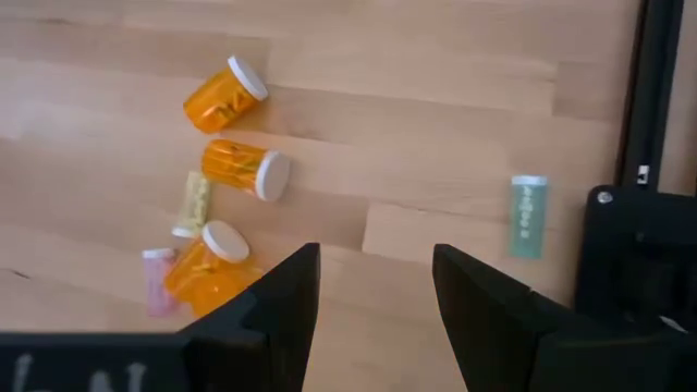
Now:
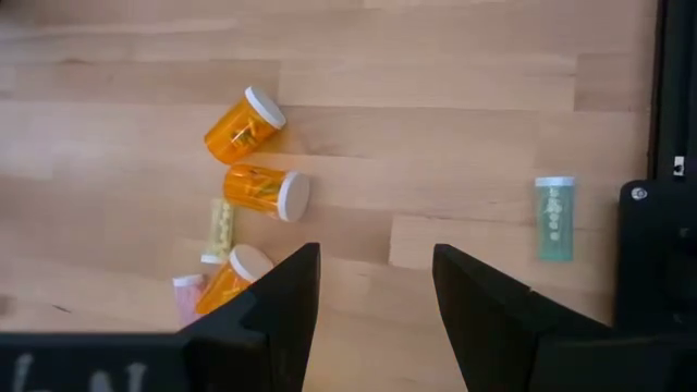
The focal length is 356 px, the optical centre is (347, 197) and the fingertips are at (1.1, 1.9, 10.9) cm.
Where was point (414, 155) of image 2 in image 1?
[395, 145]
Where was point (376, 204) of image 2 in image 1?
[354, 190]
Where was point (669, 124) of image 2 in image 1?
[637, 135]
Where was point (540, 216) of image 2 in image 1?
[513, 213]
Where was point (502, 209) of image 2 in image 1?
[476, 204]
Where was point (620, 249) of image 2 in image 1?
[583, 250]
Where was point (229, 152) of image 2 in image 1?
[208, 121]
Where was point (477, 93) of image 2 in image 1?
[461, 89]
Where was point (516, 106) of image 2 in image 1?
[497, 105]
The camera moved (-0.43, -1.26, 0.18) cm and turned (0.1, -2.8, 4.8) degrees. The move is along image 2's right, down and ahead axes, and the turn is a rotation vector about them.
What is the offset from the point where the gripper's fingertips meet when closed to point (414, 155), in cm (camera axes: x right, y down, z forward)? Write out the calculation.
In image 1: (395, 145)
Lens distortion: small
Without the rotation = (395, 145) rotated by (-0.1, 2.8, -4.8) degrees = (408, 141)
Disparity in y = 141 - 155 = -14 px
Pixels from centre = 141 - 197 = -56 px
Depth = (focal length * move down - pixels from centre * move ahead) / disparity = (356 * (-1.26) - (-56) * 0.18) / (-14) = (-448.56 - (-10.08)) / (-14) = -438.48 / (-14) = 31.3 cm
Right of the camera = (x - centre x) * depth / focal length = (414 - 347) * 31.3 / 356 = 5.9 cm
Down from the camera = (y - centre y) * depth / focal length = (155 - 197) * 31.3 / 356 = -3.7 cm
Offset = (right, down, depth) - fingertips = (5.9, -3.7, 31.3) - (1.1, 1.9, 10.9) = (4.8, -5.6, 20.4) cm
Between the fingers? no
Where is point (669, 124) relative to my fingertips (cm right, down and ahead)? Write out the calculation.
In image 1: (637, 135)
Lens distortion: small
Without the rotation = (637, 135) rotated by (-0.1, 2.8, -4.8) degrees = (660, 107)
Disparity in y = 107 - 124 = -17 px
Pixels from centre = 107 - 197 = -90 px
Depth = (focal length * move down - pixels from centre * move ahead) / disparity = (356 * (-1.26) - (-90) * 0.18) / (-17) = (-448.56 - (-16.2)) / (-17) = -432.36 / (-17) = 25.4 cm
Right of the camera ≈ 23.3 cm
Down from the camera ≈ -5.3 cm
Offset = (right, down, depth) - fingertips = (23.3, -5.3, 25.4) - (1.1, 1.9, 10.9) = (22.2, -7.2, 14.5) cm
Between the fingers? no
